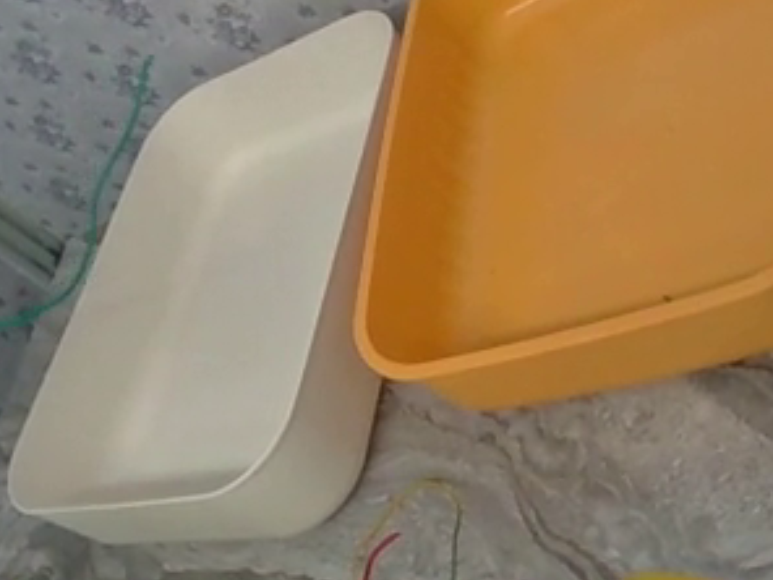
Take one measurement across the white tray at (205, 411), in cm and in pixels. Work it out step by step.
Actual span ≈ 38.4 cm
Edge pixels: (153, 540), (375, 13)
Apparent span = sqrt((375 - 153)^2 + (540 - 13)^2) = 572 px
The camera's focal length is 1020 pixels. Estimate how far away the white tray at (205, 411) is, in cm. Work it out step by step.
Distance = focal length * actual span / apparent span = 1020 * 38.4 / 572 = 68.5 cm
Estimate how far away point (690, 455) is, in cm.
44.6
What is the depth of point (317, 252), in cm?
71.6
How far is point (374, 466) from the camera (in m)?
0.567
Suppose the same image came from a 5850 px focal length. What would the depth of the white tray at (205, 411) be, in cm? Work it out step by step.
Distance = focal length * actual span / apparent span = 5850 * 38.4 / 572 = 392.7 cm
